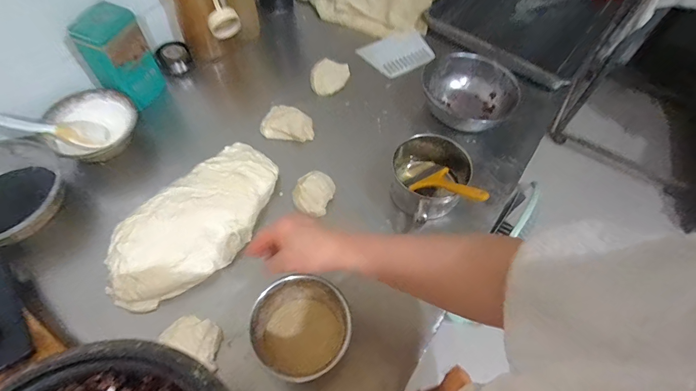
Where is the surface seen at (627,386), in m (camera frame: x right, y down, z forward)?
(0.123, 0.084, 0.166)

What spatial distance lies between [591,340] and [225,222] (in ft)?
1.699

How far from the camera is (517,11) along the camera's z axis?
0.931m

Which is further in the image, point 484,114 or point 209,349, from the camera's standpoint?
point 484,114

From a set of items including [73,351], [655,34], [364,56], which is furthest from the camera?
[655,34]

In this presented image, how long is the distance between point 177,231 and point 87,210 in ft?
0.832

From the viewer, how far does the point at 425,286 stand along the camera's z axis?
401 mm

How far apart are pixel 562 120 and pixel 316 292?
52.51 inches

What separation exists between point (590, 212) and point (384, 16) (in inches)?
47.54

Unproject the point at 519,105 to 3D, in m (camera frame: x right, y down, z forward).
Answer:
(0.346, -0.182, 0.764)

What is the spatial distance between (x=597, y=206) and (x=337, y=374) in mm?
1409

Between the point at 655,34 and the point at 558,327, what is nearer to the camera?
the point at 558,327

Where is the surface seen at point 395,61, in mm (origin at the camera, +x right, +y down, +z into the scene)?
(108, -303, 852)

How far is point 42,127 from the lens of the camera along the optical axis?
671mm

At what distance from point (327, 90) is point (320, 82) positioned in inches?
0.87

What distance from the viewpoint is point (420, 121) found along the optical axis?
2.547 feet

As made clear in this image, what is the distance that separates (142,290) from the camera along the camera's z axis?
1.839 feet

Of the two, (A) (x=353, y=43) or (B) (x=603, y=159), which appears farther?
(B) (x=603, y=159)

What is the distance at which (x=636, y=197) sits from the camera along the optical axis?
1.409 m

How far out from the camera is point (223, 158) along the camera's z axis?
68.3 cm

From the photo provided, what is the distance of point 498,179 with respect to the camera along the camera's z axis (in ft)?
2.367

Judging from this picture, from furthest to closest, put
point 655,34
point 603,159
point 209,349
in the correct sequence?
point 603,159 > point 655,34 > point 209,349

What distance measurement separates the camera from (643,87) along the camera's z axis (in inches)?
54.34
